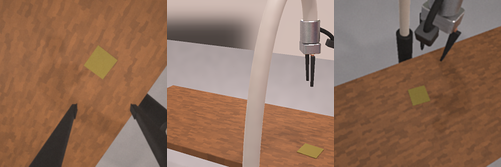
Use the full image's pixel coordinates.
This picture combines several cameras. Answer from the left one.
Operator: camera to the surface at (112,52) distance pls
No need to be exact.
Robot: approx. 0.37 m
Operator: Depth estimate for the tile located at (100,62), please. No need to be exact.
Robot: approx. 0.38 m
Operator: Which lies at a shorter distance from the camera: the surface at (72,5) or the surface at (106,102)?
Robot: the surface at (72,5)
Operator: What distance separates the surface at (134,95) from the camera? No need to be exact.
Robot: approx. 0.40 m
